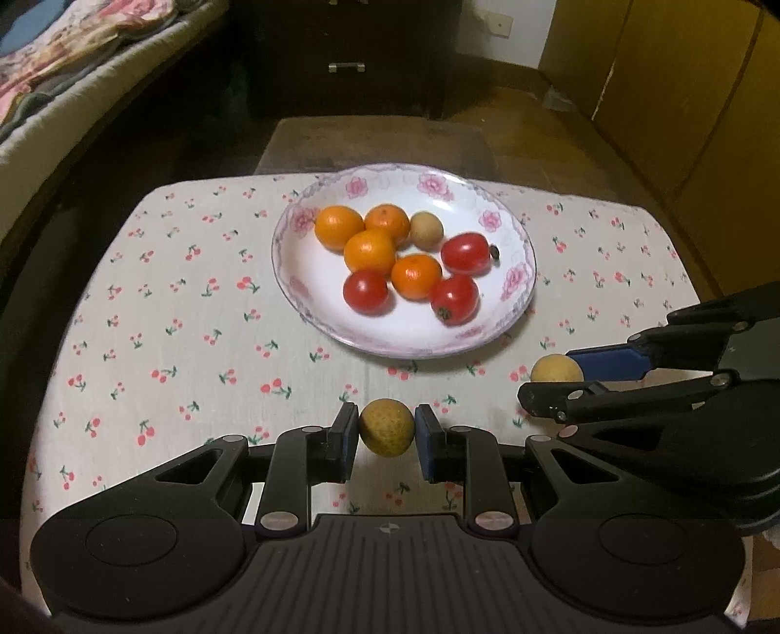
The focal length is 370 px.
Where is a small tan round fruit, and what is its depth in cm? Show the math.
Position in the image: (385, 423)
Endpoints: (386, 398), (386, 457)
Size in pixels = 457 - 398 = 59 px
Physical size: about 2.5 cm
Distance from the camera = focal length * physical size / size in pixels = 370 * 2.5 / 59 = 15.7 cm
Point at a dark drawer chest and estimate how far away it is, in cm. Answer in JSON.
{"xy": [315, 56], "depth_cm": 72.5}
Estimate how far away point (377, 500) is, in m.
0.19
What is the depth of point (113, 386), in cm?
20.0
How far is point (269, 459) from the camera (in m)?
0.10
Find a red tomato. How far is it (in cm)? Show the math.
Position in the image: (456, 296)
Endpoints: (454, 275), (454, 325)
Size in pixels = 325 - 275 = 50 px
Physical size: about 3.3 cm
Distance from the camera = focal length * physical size / size in pixels = 370 * 3.3 / 50 = 24.4 cm
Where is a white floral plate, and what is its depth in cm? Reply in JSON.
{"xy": [310, 273], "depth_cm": 24.8}
